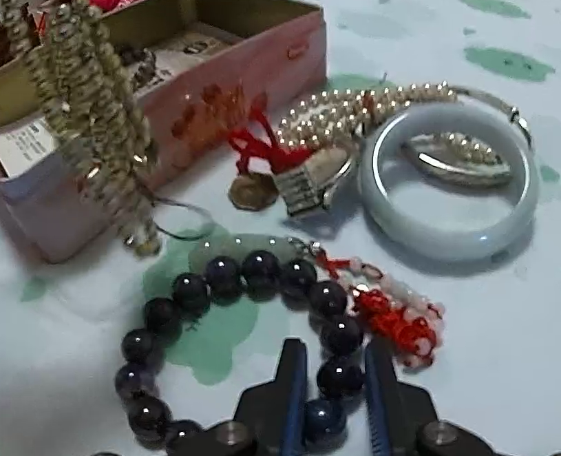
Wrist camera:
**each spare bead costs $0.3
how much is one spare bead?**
one spare bead costs $0.3.

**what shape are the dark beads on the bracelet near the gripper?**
round, like little balls

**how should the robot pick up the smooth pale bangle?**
gently, since it could chip or crack

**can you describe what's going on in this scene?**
a bunch of jewelry is laid out on a white cloth with green patches, including a dark beaded bracelet, a pale smooth bangle and some pearly strands. an open pinkish box sits at the back left, and black gripper jaws reach in from the bottom.

**Which of these is closer to the viewer: the tin at pixel [233, 80] or the spot at pixel [517, 421]?**
the spot at pixel [517, 421]

**So how far away from us is the red-tasselled trinket at pixel [274, 162] in this picture, in metres?**
0.184 m

**Report the depth value at the spot at pixel [64, 209]. (in metres)**
0.158 m

